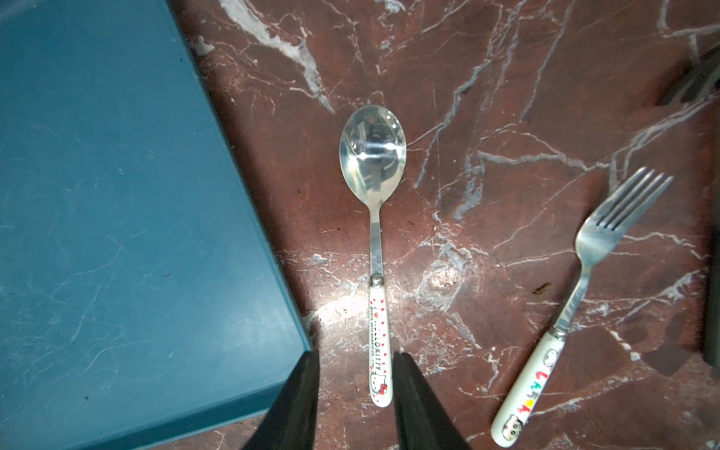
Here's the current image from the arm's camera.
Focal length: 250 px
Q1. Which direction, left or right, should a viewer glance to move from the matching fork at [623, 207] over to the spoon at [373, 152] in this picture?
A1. left

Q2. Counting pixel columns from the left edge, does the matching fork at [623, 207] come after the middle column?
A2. yes

